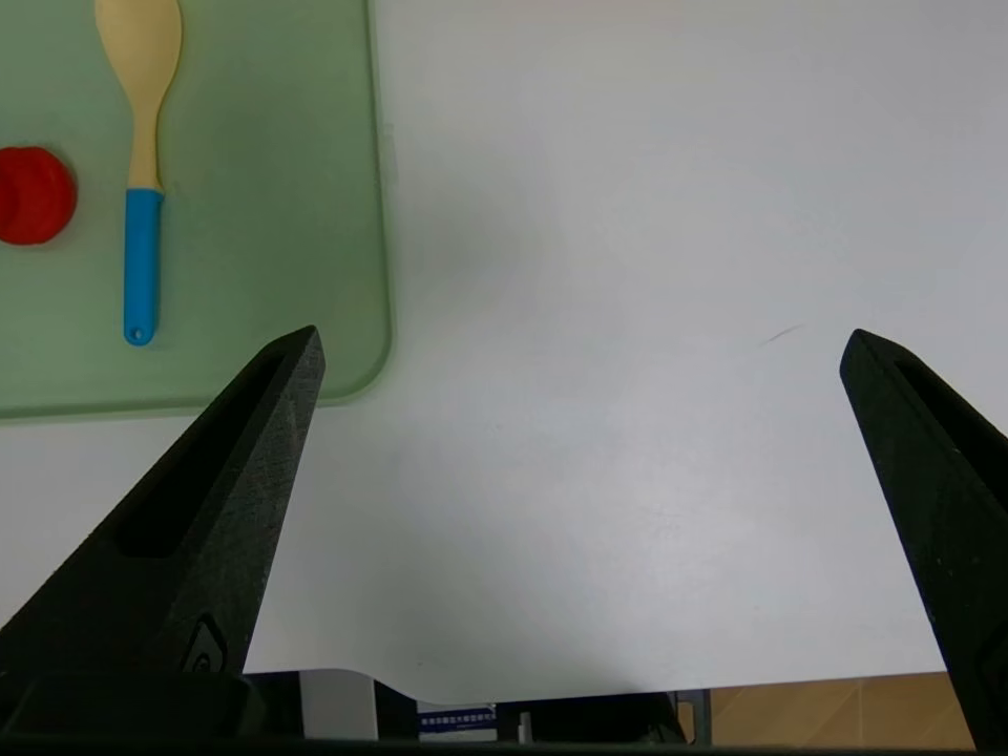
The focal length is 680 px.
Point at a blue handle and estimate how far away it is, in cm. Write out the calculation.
Position in the image: (144, 197)
Edges: (137, 346), (145, 189)
Size in pixels = √((145 − 137)² + (346 − 189)²) = 157 px
Actual size ≈ 7.7 cm
Depth = focal length × actual size / size in pixels = 680 × 7.7 / 157 = 33.4 cm
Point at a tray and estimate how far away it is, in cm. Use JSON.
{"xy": [8, 350], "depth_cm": 34.9}
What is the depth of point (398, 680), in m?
0.367
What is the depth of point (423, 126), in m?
0.351
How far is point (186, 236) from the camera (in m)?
0.348
